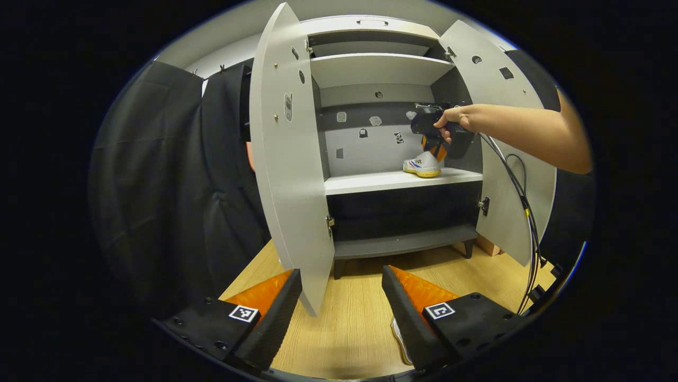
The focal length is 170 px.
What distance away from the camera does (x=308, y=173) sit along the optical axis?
11.53 inches

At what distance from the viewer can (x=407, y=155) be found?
607 mm

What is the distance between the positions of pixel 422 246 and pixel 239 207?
91.2 centimetres

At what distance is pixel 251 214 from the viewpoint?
925 mm

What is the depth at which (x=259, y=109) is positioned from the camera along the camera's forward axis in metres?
0.14

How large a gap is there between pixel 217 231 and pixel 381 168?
0.83 m

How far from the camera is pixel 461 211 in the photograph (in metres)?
0.49

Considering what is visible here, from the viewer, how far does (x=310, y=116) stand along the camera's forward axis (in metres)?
0.33

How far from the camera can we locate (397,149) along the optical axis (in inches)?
23.65

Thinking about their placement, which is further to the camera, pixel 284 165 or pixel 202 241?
pixel 202 241

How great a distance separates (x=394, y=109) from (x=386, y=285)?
25.00 inches

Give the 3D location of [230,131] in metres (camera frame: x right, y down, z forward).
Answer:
(-0.627, -0.409, 0.769)

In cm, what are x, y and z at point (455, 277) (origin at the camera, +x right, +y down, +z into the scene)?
(34.7, 28.4, 35.6)

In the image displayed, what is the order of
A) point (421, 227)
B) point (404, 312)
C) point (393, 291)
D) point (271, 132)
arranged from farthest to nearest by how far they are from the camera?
point (421, 227), point (271, 132), point (393, 291), point (404, 312)

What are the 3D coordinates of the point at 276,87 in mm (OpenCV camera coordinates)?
(-82, -158, 170)

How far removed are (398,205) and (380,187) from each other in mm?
306

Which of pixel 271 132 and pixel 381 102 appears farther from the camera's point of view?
pixel 381 102

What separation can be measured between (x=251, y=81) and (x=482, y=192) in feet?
1.92

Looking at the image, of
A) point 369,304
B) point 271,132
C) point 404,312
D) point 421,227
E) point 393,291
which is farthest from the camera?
point 421,227

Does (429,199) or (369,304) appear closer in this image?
(369,304)

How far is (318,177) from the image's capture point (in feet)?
1.19

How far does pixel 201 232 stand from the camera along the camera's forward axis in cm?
56.7

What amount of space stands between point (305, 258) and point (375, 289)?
294 mm
